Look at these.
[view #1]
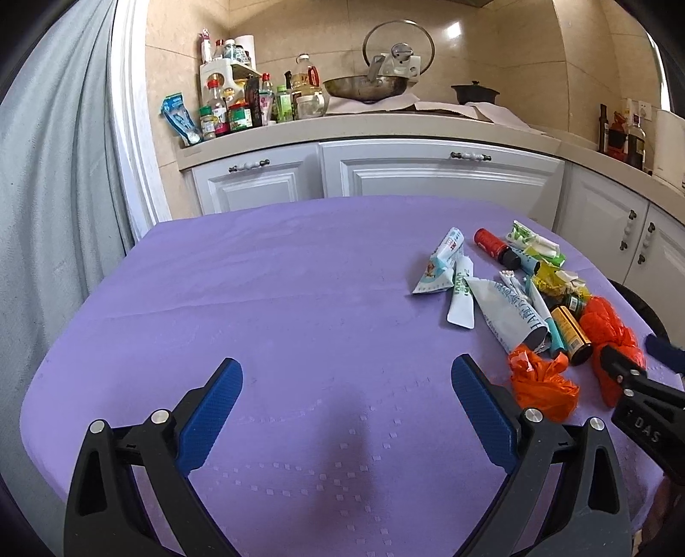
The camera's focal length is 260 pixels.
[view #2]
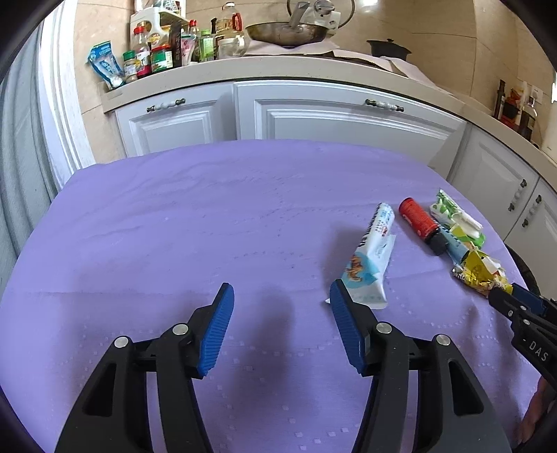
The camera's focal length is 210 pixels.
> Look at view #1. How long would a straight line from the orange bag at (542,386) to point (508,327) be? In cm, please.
around 6.1 cm
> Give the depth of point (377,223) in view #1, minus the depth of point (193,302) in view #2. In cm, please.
23.7 cm
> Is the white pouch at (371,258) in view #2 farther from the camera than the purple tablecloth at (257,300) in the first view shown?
no
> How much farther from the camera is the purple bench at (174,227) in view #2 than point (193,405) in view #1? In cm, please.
12.8 cm
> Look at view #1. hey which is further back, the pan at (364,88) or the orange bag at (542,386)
the pan
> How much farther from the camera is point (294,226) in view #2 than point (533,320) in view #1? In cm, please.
5.9 cm
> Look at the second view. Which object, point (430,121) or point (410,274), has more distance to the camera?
point (430,121)
